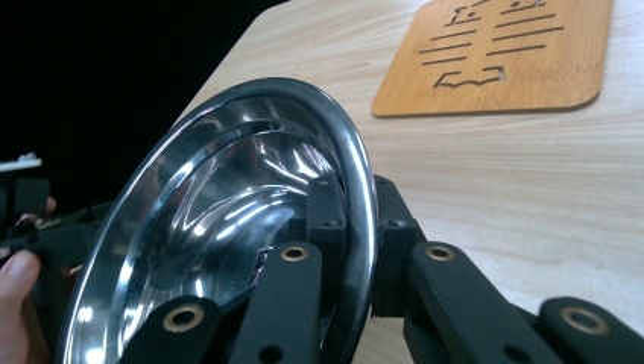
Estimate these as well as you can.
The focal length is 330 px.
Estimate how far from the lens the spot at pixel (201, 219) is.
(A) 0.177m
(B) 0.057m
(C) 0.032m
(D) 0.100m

A

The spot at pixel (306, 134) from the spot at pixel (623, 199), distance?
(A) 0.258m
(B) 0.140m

B

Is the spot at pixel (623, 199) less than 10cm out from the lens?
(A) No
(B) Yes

A

